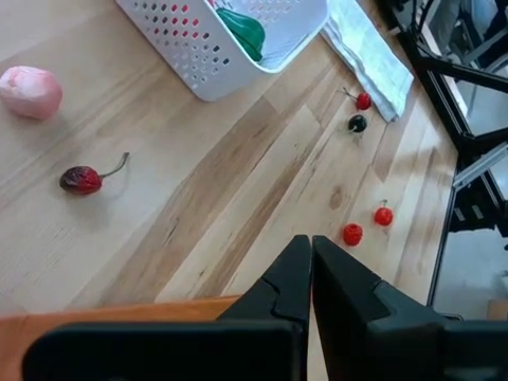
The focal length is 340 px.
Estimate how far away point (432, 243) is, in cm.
57.7
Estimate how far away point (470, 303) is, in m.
2.884
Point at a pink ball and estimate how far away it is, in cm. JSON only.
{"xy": [26, 85], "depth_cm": 19.5}
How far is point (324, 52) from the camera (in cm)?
46.2
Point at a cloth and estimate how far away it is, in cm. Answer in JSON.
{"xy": [354, 38], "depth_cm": 50.3}
